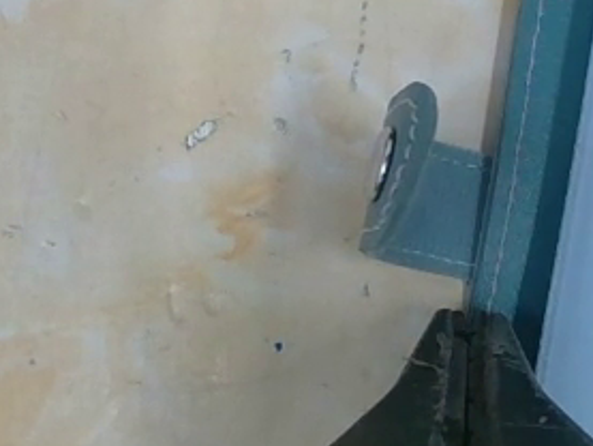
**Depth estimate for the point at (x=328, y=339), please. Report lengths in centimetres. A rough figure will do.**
Its depth is about 15 centimetres.

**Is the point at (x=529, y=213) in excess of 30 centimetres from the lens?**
No

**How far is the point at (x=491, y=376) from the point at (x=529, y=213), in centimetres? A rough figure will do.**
It comes to 4 centimetres.

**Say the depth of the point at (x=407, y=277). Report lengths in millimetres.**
Looks like 153 millimetres.

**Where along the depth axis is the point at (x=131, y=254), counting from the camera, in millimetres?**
It's 154 millimetres away.

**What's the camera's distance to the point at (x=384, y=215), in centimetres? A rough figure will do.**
Around 15 centimetres.

